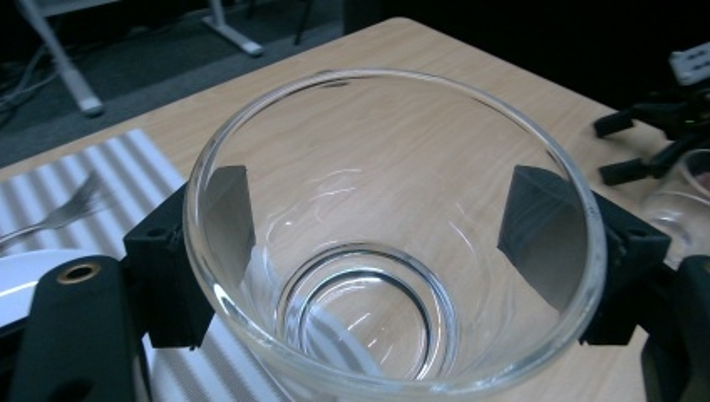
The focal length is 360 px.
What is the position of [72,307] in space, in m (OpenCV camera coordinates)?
(-0.047, 0.017, 0.059)

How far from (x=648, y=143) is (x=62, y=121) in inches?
74.35

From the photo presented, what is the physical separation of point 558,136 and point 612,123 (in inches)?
2.30

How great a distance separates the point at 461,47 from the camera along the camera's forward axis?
0.590 metres

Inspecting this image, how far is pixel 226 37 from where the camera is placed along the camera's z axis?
194.9 centimetres

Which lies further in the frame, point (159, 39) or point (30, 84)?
point (159, 39)

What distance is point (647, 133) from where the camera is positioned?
1.502 feet

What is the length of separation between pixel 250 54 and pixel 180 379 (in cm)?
189.0

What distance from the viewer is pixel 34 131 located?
1429 mm

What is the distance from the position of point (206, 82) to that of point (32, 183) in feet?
4.871

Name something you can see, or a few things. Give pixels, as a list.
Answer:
- glass (394, 243)

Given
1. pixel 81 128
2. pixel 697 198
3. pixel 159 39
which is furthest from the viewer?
pixel 159 39

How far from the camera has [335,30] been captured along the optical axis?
2045 mm

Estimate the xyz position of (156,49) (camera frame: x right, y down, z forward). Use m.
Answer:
(-1.040, -0.795, 1.888)

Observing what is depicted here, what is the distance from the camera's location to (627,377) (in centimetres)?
26.1

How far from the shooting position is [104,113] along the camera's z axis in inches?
59.78

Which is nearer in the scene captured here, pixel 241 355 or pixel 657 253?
pixel 657 253

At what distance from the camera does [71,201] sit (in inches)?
13.52
